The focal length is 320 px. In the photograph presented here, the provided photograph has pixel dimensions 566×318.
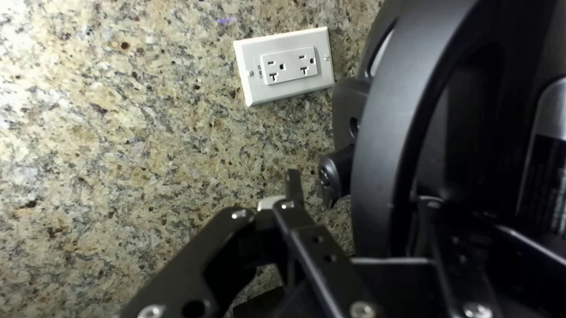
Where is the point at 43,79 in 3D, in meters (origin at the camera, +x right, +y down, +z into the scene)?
(-0.220, -0.073, 0.296)

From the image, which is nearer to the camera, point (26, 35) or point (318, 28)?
point (26, 35)

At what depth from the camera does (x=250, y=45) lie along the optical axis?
1.174ft

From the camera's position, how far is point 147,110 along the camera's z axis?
0.335 m

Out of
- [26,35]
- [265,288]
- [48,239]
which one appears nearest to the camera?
[26,35]

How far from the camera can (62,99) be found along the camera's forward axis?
30.4 cm

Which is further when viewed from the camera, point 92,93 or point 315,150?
point 315,150

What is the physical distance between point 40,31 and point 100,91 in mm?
66

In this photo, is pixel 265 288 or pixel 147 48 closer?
pixel 147 48

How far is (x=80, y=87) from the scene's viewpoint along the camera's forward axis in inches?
12.14

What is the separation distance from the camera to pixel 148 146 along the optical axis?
34.2 cm

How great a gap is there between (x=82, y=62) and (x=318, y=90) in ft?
0.841

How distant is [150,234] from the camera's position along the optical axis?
1.175 ft

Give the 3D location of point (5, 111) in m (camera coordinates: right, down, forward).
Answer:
(-0.249, -0.043, 0.290)

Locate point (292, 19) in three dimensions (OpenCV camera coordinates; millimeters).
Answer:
(9, -165, 381)

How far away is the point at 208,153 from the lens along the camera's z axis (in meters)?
0.369

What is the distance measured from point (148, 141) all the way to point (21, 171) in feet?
0.371

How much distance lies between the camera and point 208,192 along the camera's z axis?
0.376 m

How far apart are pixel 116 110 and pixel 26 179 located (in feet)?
0.337

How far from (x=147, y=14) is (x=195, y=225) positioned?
0.229 m

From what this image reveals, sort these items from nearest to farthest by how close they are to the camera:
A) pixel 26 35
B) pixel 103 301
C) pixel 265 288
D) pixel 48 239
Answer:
pixel 26 35 < pixel 48 239 < pixel 103 301 < pixel 265 288

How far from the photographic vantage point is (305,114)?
410 millimetres

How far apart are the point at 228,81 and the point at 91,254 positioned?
0.233 m
